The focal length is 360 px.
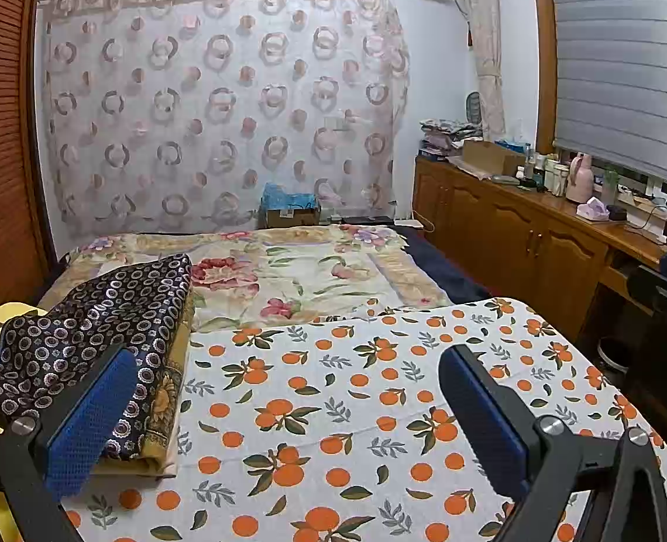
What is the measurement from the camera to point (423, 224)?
2239 millimetres

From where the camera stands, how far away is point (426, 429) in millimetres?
328

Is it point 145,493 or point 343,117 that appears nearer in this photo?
point 145,493

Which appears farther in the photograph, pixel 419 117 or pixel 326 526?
pixel 419 117

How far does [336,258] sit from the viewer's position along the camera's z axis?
4.141 ft

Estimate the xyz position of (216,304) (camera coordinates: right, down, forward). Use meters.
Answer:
(-0.311, 0.093, 0.929)

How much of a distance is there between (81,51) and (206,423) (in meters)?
2.03

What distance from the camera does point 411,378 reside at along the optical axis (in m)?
0.40

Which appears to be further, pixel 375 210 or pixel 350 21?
pixel 375 210

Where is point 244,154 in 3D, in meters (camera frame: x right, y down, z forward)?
(-0.483, -0.649, 1.879)

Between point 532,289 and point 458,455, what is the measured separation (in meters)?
1.36

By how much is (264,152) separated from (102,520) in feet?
6.35

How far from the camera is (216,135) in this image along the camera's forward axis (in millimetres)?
1785

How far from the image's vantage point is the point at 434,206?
211.6cm

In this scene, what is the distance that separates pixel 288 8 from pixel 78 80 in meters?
1.22

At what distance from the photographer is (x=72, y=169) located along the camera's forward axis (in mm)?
1560

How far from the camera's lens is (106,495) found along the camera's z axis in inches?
8.50

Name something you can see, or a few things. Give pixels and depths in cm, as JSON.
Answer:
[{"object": "folded yellow-brown cloth", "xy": [166, 399], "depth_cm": 28.2}, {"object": "orange-print cloth", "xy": [324, 412], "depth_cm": 34.4}, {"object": "wooden cabinet", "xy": [529, 235], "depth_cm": 142.3}, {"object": "floral blanket", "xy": [296, 271], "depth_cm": 115.1}]
